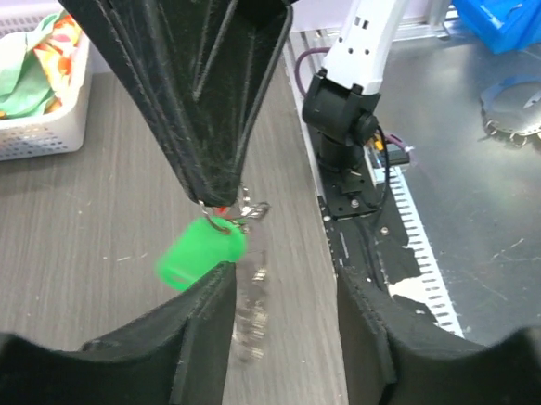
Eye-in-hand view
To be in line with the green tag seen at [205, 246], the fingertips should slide 28 mm to the left.
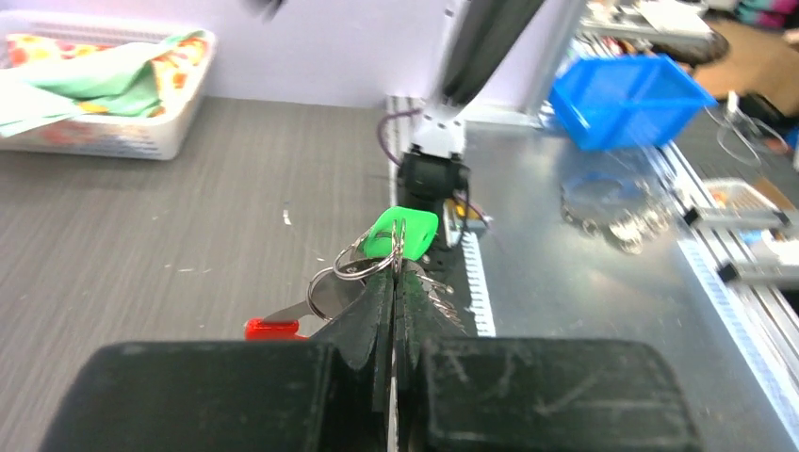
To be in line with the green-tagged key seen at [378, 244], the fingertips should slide 5 mm to the left.
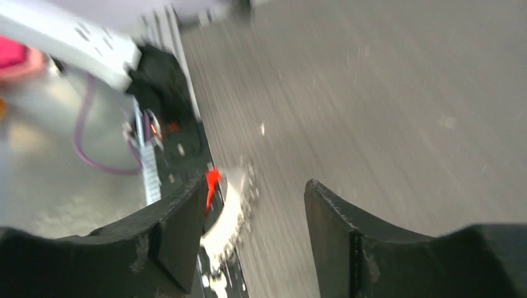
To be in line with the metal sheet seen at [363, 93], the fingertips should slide 182 mm to the right.
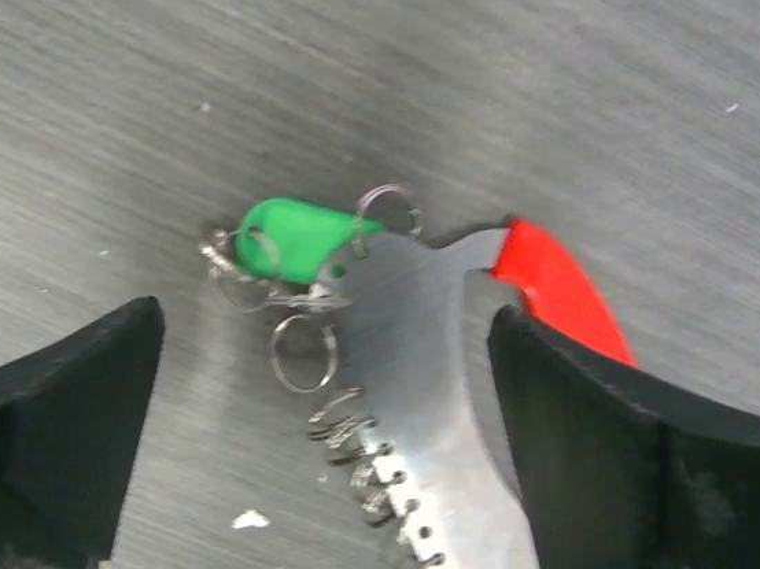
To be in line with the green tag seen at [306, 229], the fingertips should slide 5 mm to the left.
